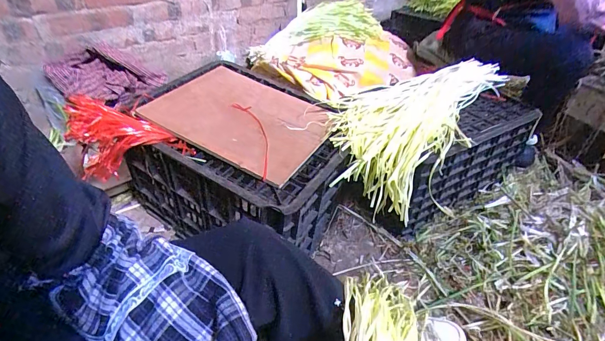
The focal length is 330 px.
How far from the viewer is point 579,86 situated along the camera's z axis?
47.14 inches

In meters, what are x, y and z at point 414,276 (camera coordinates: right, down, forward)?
(0.273, 0.257, 0.815)

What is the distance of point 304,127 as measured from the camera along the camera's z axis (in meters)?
0.757

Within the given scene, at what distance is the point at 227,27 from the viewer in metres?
1.336

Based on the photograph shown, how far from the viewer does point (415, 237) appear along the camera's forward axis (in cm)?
91.0

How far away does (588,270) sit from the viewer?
83.3cm

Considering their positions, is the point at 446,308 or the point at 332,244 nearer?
the point at 446,308

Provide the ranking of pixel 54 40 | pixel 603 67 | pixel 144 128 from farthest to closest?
pixel 603 67 > pixel 54 40 > pixel 144 128

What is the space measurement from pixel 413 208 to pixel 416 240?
118mm

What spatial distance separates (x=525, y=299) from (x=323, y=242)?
48.2cm

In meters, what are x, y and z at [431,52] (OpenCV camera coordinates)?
(0.538, -0.493, 1.401)

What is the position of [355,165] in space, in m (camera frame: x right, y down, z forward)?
(0.114, -0.010, 0.721)

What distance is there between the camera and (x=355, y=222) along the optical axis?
958 millimetres

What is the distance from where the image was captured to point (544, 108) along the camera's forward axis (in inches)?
49.04

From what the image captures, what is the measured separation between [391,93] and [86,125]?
696 millimetres

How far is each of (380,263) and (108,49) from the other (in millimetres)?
1011

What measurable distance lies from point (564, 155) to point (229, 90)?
1.195m

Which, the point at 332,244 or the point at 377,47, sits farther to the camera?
the point at 377,47

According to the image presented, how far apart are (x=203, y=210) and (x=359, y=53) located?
0.899m

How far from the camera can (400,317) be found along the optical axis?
0.599m

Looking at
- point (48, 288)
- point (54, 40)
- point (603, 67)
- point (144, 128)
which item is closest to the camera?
point (48, 288)

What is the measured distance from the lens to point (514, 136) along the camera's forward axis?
0.917 metres

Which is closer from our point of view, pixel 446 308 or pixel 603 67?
pixel 446 308
